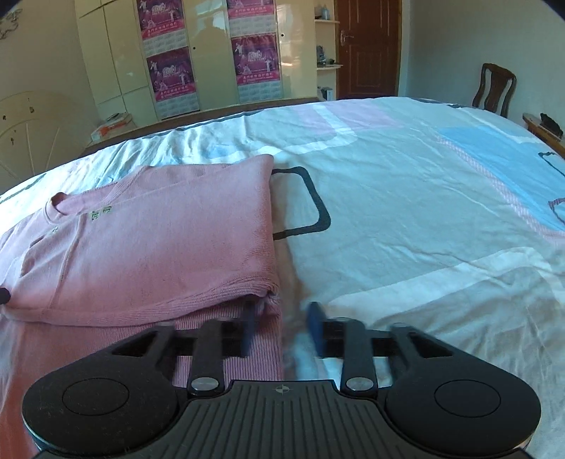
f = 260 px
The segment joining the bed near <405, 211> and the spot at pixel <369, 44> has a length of 316.9 centimetres.
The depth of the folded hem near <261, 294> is 16.1 centimetres.
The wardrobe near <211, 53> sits 176.5 centimetres from the camera.
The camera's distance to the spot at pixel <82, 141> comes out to 157.5 centimetres.
